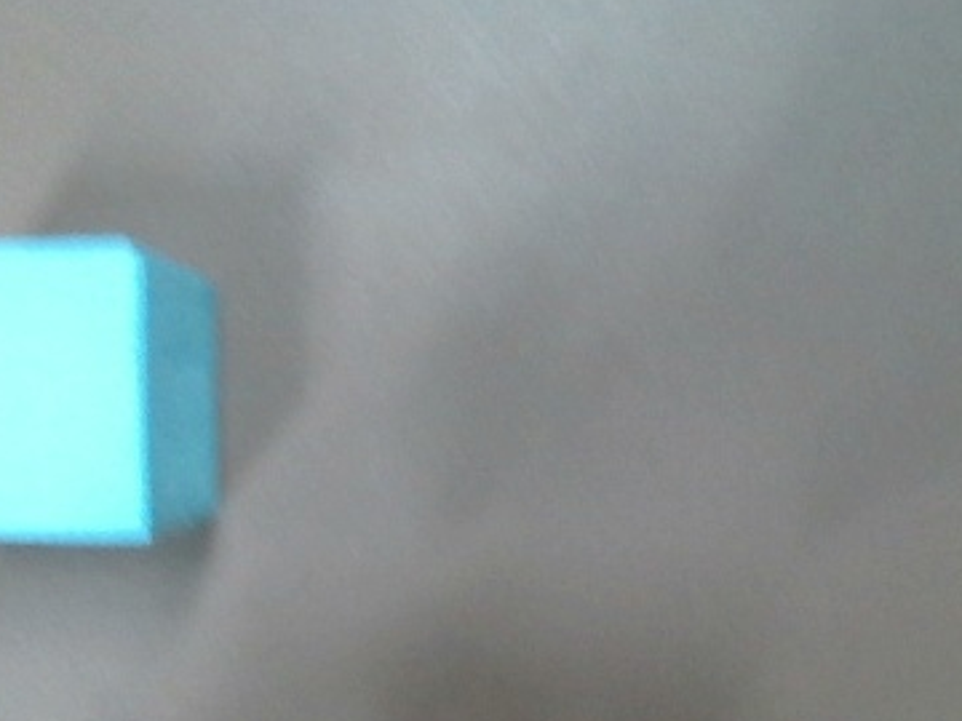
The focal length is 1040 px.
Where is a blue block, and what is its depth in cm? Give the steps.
Position in the image: (38, 375)
Opposite edges: (33, 238), (33, 540)
Span in pixels = 540 - 238 = 302 px
True span ≈ 6.1 cm
Distance from the camera = focal length × true span / span in pixels = 1040 × 6.1 / 302 = 21.0 cm
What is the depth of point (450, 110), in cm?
25.6
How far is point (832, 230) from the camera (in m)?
0.25
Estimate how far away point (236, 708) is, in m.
0.27
